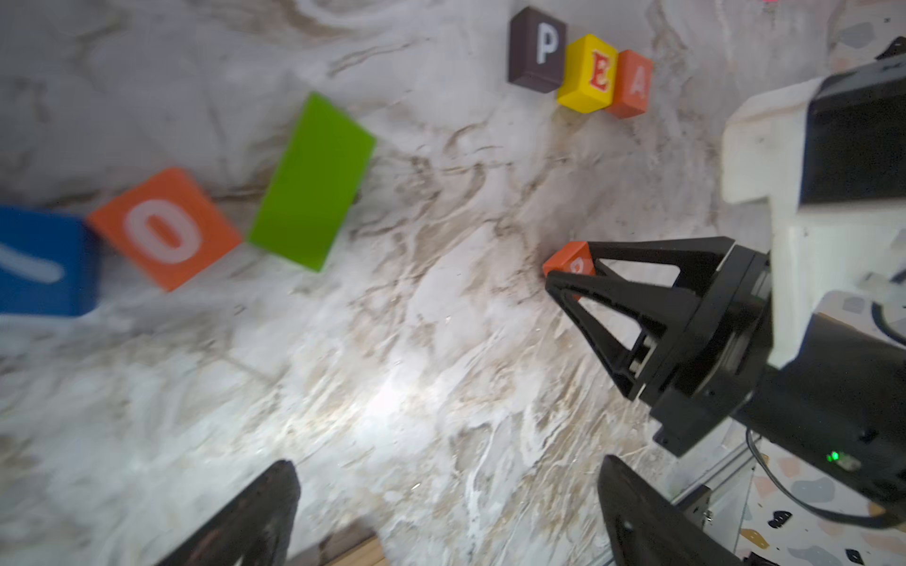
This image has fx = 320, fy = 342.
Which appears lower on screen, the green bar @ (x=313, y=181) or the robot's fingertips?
The robot's fingertips.
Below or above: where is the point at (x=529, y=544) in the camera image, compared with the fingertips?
Below.
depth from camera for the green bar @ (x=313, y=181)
12.6 centimetres.
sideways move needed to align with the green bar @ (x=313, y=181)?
Left by 5.3 centimetres.
